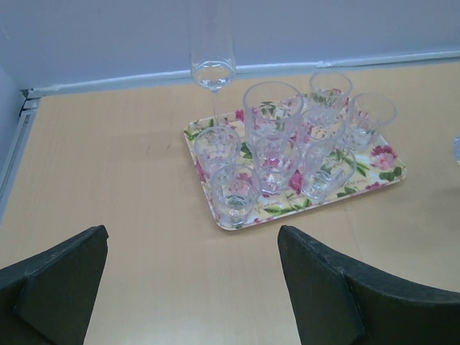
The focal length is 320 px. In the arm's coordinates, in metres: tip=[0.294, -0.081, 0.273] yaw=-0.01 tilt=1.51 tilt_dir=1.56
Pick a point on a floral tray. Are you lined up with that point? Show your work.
Floral tray: at (380, 169)
Going straight down, the gripper lands at: (210, 342)
Gap right in the picture ≈ 0.263 m
Gap up in the picture ≈ 0.236 m
Picture right, in the arm's axes = (cos(yaw), sin(yaw)) = (cos(-0.01), sin(-0.01)) = (1.000, -0.010)
Picture up, in the arm's axes = (-sin(yaw), cos(yaw)) = (0.010, 1.000)
Move = gap right × picture right + gap up × picture up = 0.263 × (1.000, -0.010) + 0.236 × (0.010, 1.000) = (0.265, 0.233) m
Target = tip + move = (0.294, -0.081) + (0.265, 0.233) = (0.559, 0.152) m
Distance to move = √(0.265² + 0.233²) = 0.353 m
Lined up (within 0.02 m)? 0.353 ≥ 0.02, so no
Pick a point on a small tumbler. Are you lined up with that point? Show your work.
Small tumbler: at (236, 186)
Going straight down, the gripper lands at: (210, 342)
Gap right in the picture ≈ 0.042 m
Gap up in the picture ≈ 0.211 m
Picture right, in the arm's axes = (cos(yaw), sin(yaw)) = (cos(-0.01), sin(-0.01)) = (1.000, -0.010)
Picture up, in the arm's axes = (-sin(yaw), cos(yaw)) = (0.010, 1.000)
Move = gap right × picture right + gap up × picture up = 0.042 × (1.000, -0.010) + 0.211 × (0.010, 1.000) = (0.044, 0.211) m
Target = tip + move = (0.294, -0.081) + (0.044, 0.211) = (0.338, 0.130) m
Distance to move = √(0.044² + 0.211²) = 0.216 m
Lined up (within 0.02 m)? 0.216 ≥ 0.02, so no
